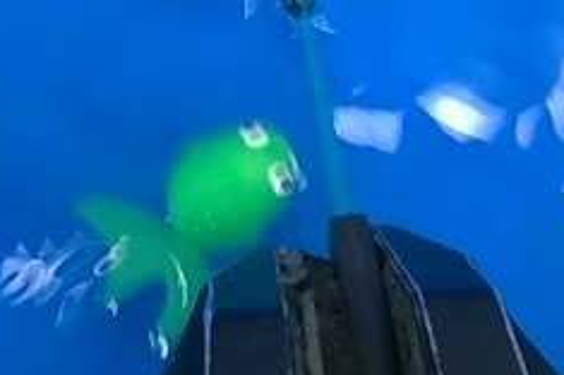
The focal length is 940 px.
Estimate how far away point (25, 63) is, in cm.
16.0
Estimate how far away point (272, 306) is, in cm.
7.5
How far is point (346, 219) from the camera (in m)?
0.092
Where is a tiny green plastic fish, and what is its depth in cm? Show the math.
Position in the image: (236, 179)
Edge pixels: (107, 297), (250, 122)
Size in pixels = sqrt((250 - 107)^2 + (297 - 122)^2) = 226 px
True size ≈ 3.6 cm
Depth = focal length * true size / size in pixels = 940 * 3.6 / 226 = 15.0 cm
